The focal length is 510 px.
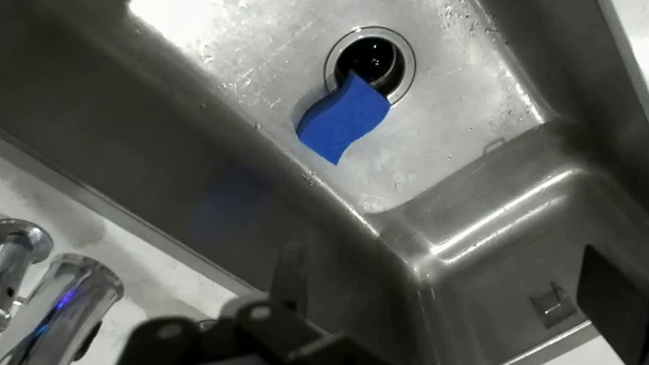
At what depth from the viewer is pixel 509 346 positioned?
2.307ft

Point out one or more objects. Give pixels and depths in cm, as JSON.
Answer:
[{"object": "steel sink", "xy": [447, 143], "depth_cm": 73.1}]

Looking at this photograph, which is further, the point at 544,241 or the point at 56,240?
the point at 544,241

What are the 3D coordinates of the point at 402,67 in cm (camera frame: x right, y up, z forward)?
(10.1, 14.7, 65.8)

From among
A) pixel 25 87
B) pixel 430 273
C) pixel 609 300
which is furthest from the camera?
pixel 430 273

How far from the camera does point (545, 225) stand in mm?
752

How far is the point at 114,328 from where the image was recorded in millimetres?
519

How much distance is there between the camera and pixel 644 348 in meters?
0.12

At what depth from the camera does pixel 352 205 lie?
768 mm

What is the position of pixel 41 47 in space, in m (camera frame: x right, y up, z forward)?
(-0.254, 0.122, 0.476)

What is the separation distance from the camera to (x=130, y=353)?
9.9 cm

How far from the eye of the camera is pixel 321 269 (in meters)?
0.68

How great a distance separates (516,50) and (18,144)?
0.54 m

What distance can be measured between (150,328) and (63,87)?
435mm

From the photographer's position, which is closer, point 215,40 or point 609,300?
point 609,300

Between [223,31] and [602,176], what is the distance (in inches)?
21.52

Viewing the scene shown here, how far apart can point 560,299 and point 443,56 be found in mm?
372

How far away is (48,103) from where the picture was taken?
452mm
